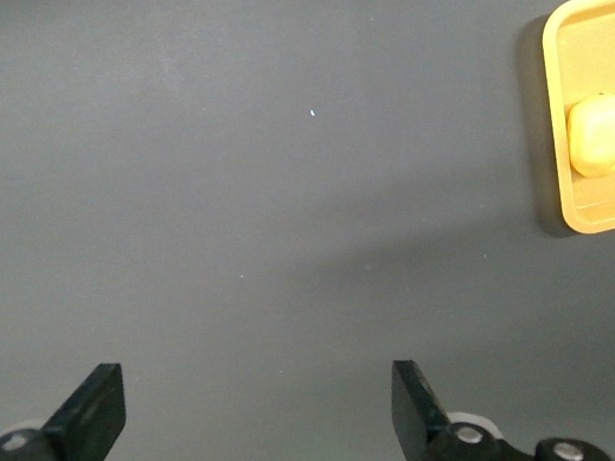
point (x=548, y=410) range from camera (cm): 65.0
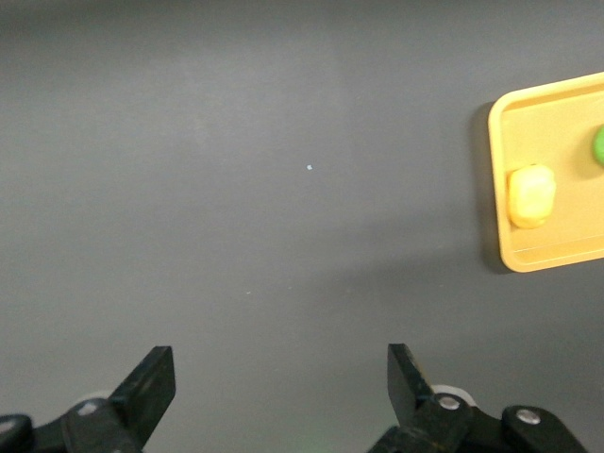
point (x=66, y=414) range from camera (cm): 10.4
